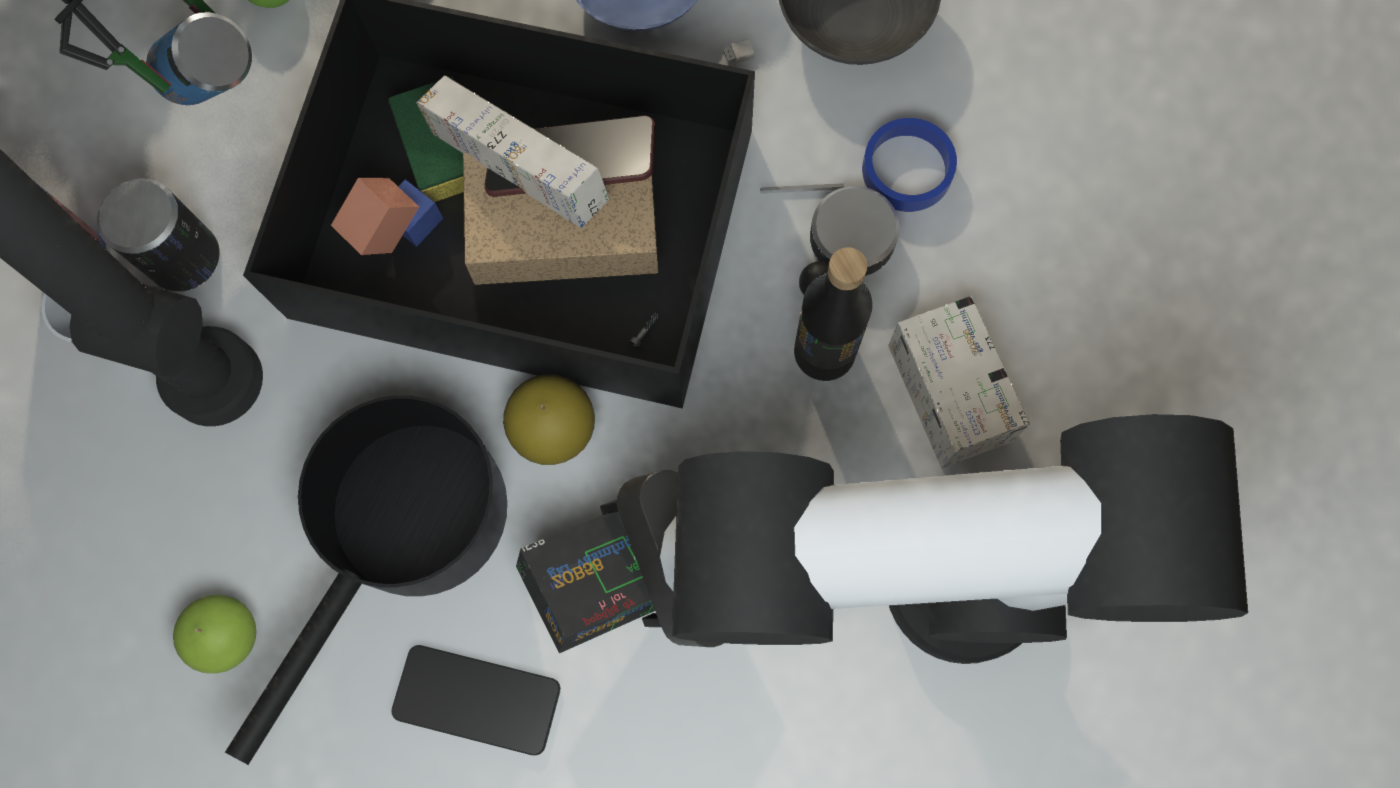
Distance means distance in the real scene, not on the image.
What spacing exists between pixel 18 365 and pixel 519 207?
52.5cm

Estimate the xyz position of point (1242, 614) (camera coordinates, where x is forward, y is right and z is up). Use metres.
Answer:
(0.785, 0.337, -0.137)

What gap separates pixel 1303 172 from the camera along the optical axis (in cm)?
126.9

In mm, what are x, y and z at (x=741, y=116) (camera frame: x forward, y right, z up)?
(1162, 38, 255)

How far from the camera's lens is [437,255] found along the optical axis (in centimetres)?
125.5

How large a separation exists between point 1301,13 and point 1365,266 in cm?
28.2

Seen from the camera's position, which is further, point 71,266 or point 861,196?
point 861,196

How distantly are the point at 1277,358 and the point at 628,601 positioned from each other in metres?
0.67

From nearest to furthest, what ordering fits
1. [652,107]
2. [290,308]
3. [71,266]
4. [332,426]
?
[71,266] → [332,426] → [290,308] → [652,107]

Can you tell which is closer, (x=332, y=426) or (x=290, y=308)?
(x=332, y=426)

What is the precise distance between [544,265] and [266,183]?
33.3 centimetres

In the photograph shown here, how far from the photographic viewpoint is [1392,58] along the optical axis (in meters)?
1.30

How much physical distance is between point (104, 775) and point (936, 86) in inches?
40.55

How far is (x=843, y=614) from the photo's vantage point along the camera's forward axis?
1.16 meters

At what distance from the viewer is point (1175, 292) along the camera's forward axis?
4.059 feet

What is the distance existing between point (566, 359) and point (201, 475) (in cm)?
37.5

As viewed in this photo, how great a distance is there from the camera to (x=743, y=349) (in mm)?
1228

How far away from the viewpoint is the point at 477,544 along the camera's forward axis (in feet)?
3.62

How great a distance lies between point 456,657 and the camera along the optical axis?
3.762 ft

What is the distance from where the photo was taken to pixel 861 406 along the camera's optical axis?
3.975 feet

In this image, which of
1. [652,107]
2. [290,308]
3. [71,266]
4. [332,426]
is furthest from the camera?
[652,107]

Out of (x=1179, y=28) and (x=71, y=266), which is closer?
(x=71, y=266)

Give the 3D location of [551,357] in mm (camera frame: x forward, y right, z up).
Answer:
(1146, -134, 33)
